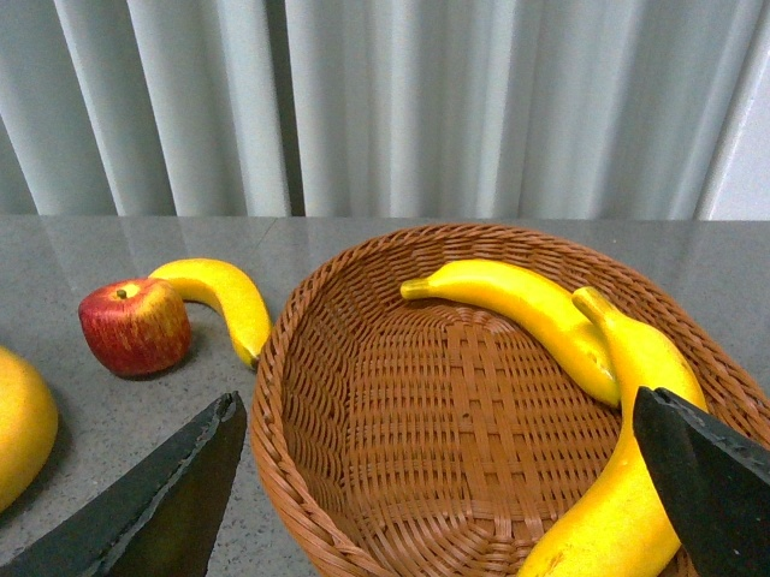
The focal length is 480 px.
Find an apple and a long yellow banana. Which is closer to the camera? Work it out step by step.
Apple: pixel (135, 323), depth ≈ 31.9 cm
Long yellow banana: pixel (616, 534), depth ≈ 18.2 cm
Depths: 18.2 < 31.9
Closer to the camera: long yellow banana
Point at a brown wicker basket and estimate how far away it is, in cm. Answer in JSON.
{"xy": [424, 439], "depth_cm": 28.0}
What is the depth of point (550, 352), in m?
0.348
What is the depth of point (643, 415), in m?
0.099
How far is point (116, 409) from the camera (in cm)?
31.9
